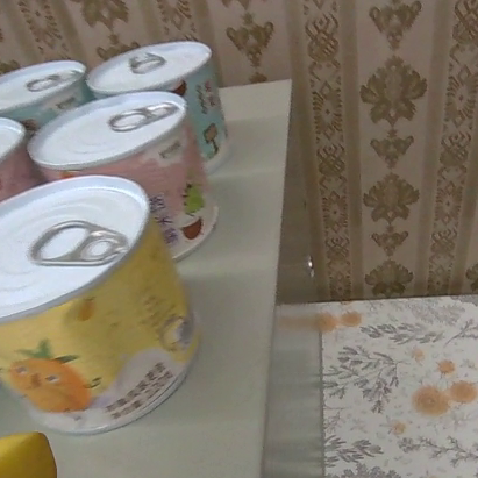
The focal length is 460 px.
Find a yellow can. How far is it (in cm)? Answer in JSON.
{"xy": [68, 302], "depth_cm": 12.6}
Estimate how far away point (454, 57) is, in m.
0.453
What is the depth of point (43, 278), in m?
0.134
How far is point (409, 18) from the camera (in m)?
0.432
